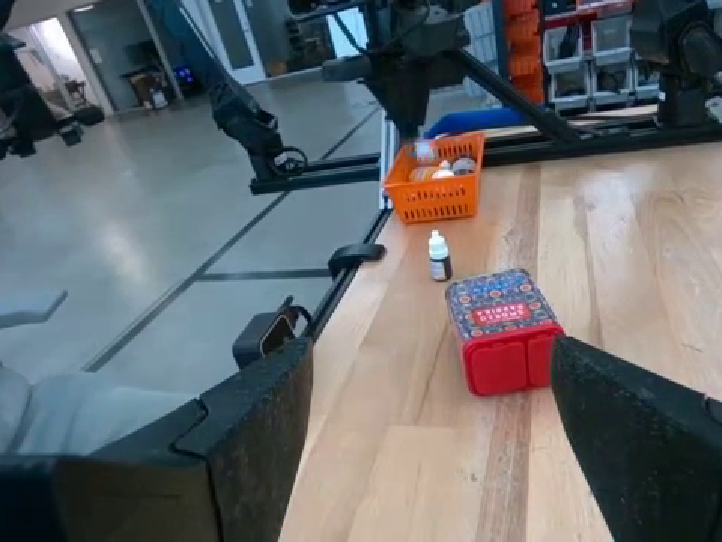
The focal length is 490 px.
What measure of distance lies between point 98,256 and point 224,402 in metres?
3.538

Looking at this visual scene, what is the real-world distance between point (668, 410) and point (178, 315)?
2411mm

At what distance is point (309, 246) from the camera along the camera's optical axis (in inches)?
102.52

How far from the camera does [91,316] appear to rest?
2.506m

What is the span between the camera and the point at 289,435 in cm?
8.8

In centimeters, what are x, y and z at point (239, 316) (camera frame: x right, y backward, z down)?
(-52.5, -214.6, 20.0)

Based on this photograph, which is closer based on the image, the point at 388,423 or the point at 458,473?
the point at 458,473

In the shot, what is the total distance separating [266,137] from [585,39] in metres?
1.892

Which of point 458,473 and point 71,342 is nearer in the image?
point 458,473

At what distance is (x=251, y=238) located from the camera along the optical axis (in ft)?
9.481

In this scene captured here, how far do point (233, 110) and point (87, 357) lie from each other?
1.850m

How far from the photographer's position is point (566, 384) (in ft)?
0.316

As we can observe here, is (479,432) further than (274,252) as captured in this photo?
No

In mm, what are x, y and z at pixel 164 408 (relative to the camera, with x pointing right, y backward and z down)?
(-321, -810, 226)

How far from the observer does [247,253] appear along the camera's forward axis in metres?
2.714

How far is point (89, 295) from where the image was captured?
107.19 inches

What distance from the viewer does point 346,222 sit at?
275.5 centimetres

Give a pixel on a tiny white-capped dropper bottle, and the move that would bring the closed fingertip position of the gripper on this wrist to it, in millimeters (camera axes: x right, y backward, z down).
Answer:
[439, 256], offset (58, -344, -32)
